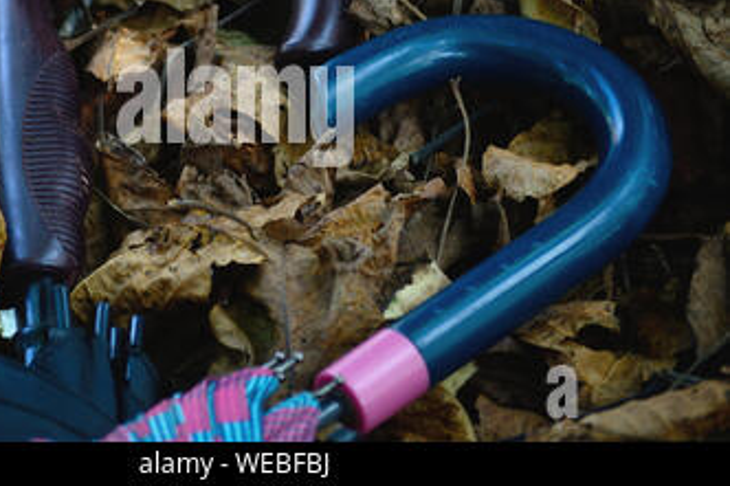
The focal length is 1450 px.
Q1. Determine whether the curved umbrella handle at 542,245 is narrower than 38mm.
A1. no

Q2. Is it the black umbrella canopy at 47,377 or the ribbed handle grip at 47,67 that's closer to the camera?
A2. I'd say the black umbrella canopy.

